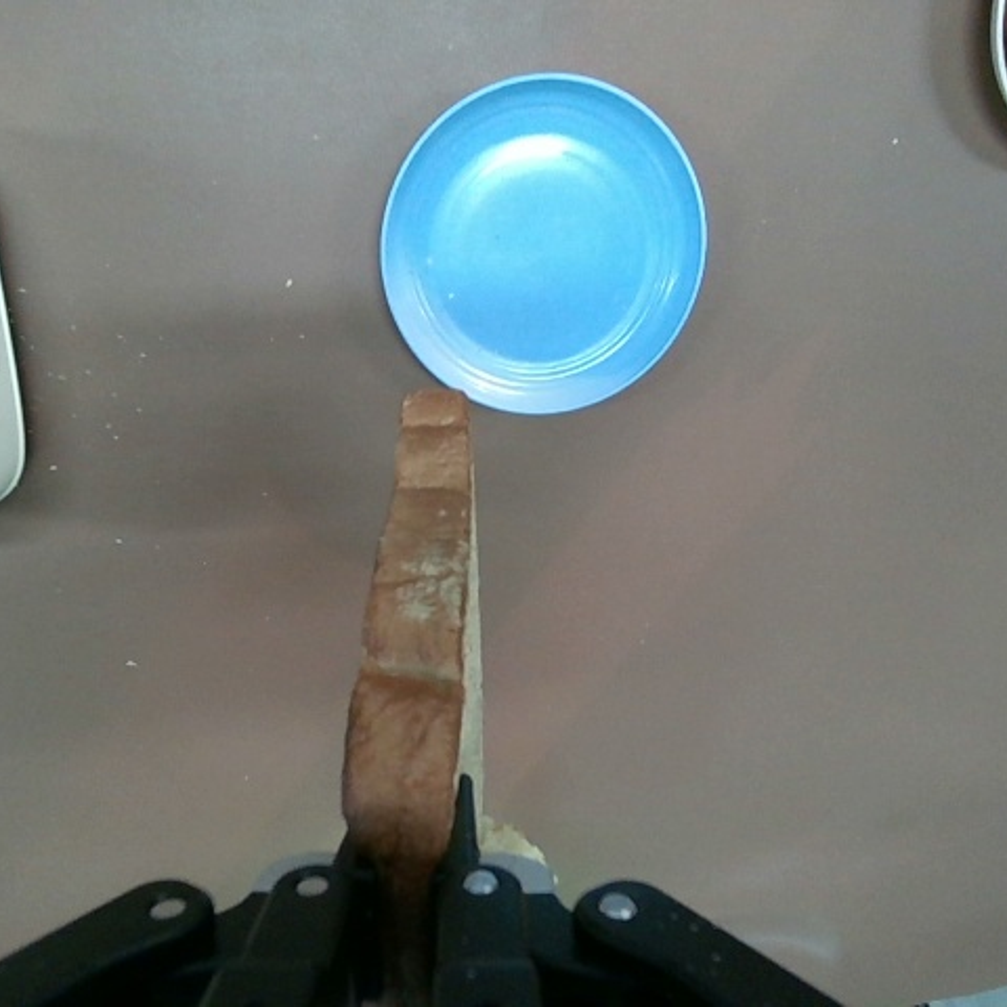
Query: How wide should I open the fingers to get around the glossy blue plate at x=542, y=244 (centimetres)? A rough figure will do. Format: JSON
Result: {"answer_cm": 20}
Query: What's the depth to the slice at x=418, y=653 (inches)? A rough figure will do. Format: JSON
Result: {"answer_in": 5}
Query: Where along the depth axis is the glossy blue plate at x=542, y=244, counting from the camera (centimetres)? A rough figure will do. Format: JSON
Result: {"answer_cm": 50}
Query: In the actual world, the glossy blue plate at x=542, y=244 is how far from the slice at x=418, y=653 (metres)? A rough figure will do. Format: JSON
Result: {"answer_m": 0.42}
